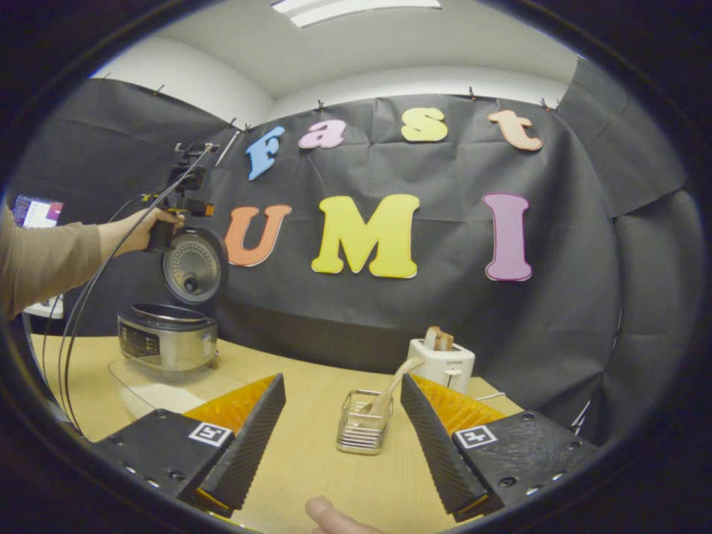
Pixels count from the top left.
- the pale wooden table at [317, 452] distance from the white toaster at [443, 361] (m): 0.311
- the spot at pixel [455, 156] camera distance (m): 0.781
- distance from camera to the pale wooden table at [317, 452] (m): 0.246
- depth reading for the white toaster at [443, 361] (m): 0.434
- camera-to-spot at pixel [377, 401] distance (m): 0.313
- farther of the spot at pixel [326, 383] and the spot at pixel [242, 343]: spot at pixel [242, 343]
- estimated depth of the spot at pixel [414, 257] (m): 0.727
